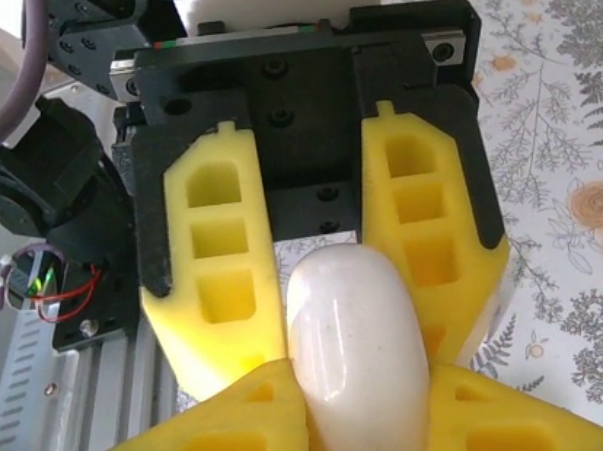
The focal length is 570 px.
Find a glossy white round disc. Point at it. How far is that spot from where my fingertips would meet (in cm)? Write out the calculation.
Where the fingertips would meet: at (366, 397), depth ≈ 9.3 cm
Glossy white round disc: at (359, 386), depth ≈ 7.6 cm
Ahead = object depth − fingertip depth = 7.6 − 9.3 = -1.7 cm
Right of the fingertips ≈ -0.1 cm
Down from the fingertips ≈ -0.8 cm
Total distance = √(ahead² + right² + down²) = √((-1.7)² + (-0.1)² + (-0.8)²) = 1.9 cm
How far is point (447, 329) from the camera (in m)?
0.106
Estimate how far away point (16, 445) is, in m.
0.403
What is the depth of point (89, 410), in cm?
40.6
